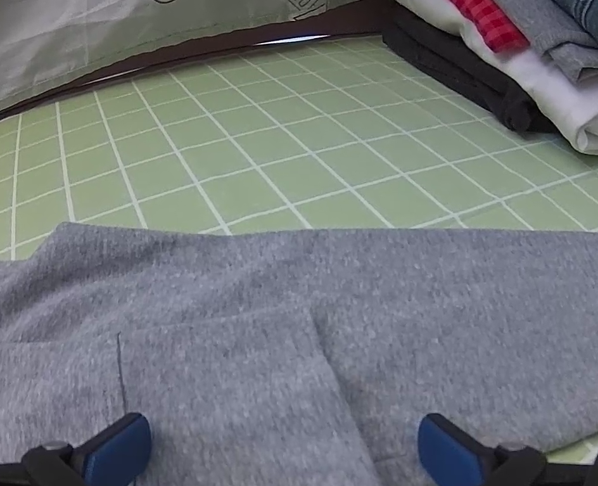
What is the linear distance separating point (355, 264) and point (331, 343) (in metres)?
0.050

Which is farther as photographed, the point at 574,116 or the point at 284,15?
the point at 284,15

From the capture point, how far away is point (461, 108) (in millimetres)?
378

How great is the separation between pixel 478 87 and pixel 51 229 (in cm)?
34.6

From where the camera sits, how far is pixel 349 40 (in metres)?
0.528

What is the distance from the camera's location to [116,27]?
0.381 metres

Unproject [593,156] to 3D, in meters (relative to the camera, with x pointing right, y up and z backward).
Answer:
(0.238, 0.078, -0.329)

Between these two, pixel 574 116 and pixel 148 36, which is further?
pixel 148 36

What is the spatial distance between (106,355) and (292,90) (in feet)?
0.957

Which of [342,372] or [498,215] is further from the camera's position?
[498,215]

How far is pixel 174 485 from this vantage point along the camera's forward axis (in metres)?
0.123

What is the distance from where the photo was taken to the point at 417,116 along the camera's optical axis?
0.357 meters

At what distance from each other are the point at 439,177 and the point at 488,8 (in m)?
0.162

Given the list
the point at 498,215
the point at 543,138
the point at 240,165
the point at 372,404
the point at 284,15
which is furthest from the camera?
the point at 284,15

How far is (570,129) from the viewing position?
290 millimetres

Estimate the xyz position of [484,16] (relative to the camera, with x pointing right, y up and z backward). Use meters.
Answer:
(0.145, 0.183, -0.323)

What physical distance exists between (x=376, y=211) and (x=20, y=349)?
19.0 centimetres

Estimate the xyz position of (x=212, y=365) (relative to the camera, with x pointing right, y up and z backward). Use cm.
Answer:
(-3.2, -4.5, -17.1)

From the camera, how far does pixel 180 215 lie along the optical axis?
25.6 centimetres

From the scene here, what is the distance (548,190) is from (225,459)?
259mm

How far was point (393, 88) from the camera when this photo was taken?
40.1 cm

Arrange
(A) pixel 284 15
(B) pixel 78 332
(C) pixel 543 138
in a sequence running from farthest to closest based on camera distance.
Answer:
(A) pixel 284 15
(C) pixel 543 138
(B) pixel 78 332

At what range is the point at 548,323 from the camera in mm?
192
